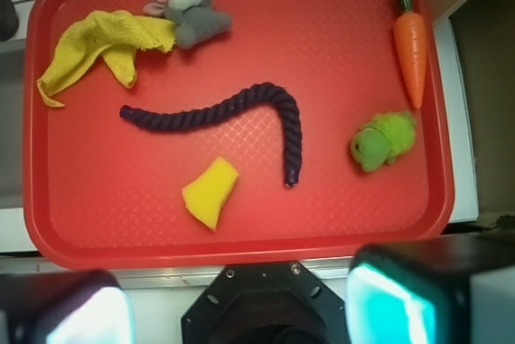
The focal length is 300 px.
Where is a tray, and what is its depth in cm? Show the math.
Location: (240, 243)
Edge pixels: (24, 118), (442, 105)
Size in pixels = sqrt((442 - 24)^2 + (118 - 105)^2) = 418 px
Actual size ≈ 39.8 cm
Distance = focal length * actual size / size in pixels = 300 * 39.8 / 418 = 28.6 cm
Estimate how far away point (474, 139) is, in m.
0.294
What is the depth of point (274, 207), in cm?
28.3
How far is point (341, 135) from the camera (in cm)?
28.9
